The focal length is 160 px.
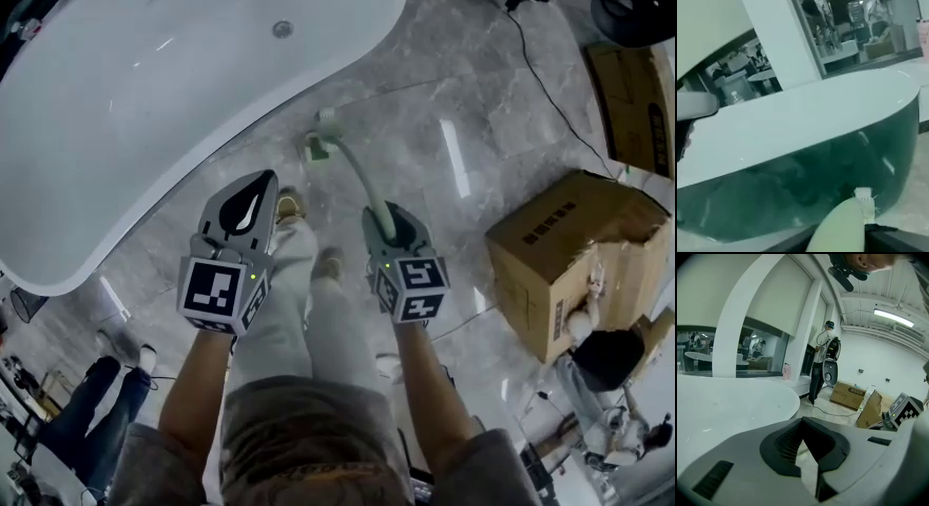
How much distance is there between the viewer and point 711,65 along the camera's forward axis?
4.314 ft

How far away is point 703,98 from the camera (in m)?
0.184

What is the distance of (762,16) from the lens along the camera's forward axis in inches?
30.92

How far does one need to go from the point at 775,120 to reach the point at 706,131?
1.406 ft

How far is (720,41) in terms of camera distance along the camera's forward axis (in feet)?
3.203

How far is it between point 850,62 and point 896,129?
92.5 centimetres

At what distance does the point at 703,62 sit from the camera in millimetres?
1275

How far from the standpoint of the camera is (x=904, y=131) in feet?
1.210

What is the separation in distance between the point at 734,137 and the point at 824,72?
0.740 metres

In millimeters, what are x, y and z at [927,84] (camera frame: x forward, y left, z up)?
(743, -673, 256)

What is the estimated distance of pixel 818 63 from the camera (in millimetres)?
1123

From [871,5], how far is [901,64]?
0.463m

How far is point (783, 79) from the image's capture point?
36.14 inches

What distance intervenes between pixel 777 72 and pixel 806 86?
0.190 meters

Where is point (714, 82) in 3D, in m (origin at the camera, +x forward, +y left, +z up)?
(1.421, 0.780, 0.388)

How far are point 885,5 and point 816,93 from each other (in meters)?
0.820

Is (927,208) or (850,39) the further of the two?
(850,39)

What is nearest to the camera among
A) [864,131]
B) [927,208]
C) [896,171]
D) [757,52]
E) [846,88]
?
[864,131]

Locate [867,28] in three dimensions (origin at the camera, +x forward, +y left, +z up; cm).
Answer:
(101.2, -41.3, 69.0)

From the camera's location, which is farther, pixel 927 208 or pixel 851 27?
pixel 851 27

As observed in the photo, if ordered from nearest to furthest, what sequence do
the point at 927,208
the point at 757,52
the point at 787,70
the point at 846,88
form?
1. the point at 927,208
2. the point at 846,88
3. the point at 787,70
4. the point at 757,52

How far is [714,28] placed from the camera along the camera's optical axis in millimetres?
944

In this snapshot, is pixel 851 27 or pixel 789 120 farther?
pixel 851 27
